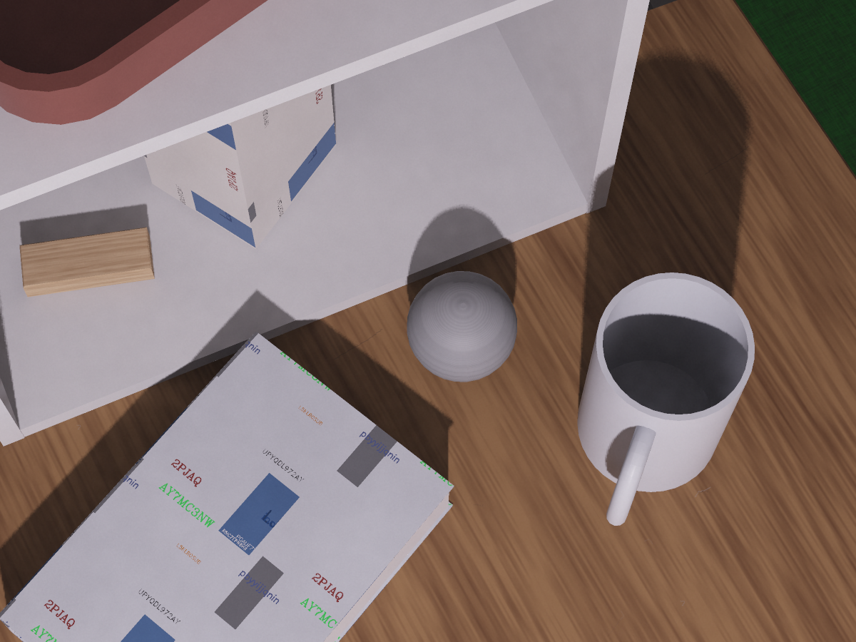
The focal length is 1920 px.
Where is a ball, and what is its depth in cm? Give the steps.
Pixel: (461, 326)
Edge pixels: (462, 271), (462, 381)
Size in pixels = 381 − 271 = 110 px
Actual size ≈ 5.6 cm
Distance from the camera = focal length × actual size / size in pixels = 1920 × 5.6 / 110 = 97.7 cm
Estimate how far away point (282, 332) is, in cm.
100.8
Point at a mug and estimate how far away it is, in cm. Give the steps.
Pixel: (666, 370)
Edge pixels: (588, 369), (723, 431)
Size in pixels = √((723 − 588)² + (431 − 369)²) = 149 px
Actual size ≈ 7.2 cm
Distance from the camera = focal length × actual size / size in pixels = 1920 × 7.2 / 149 = 92.8 cm
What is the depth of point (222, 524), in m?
0.936
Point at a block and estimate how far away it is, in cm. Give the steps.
Pixel: (86, 262)
Edge pixels: (21, 271), (151, 252)
Size in pixels = √((151 − 21)² + (271 − 252)²) = 131 px
Actual size ≈ 6.8 cm
Distance from the camera = focal length × actual size / size in pixels = 1920 × 6.8 / 131 = 99.7 cm
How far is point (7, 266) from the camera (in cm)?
101.1
